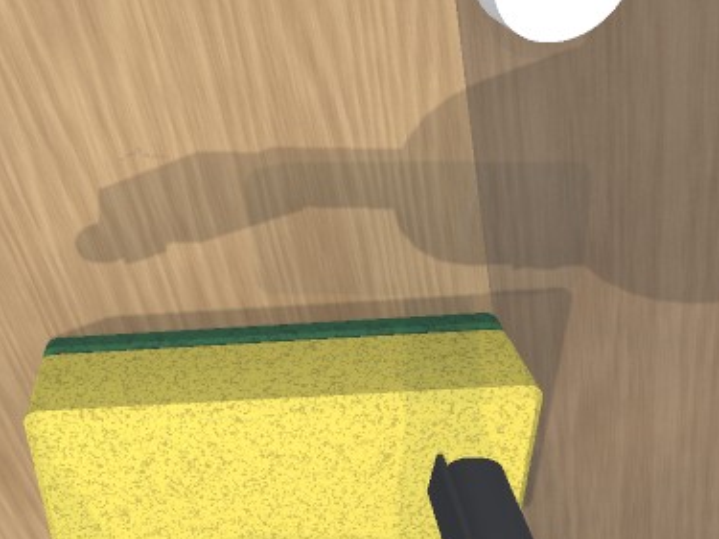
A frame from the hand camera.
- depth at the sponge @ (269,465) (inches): 7
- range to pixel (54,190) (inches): 6
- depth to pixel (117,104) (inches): 6
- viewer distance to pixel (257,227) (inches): 7
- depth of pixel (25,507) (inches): 8
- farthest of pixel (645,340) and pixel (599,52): pixel (645,340)
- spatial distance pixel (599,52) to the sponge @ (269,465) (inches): 4
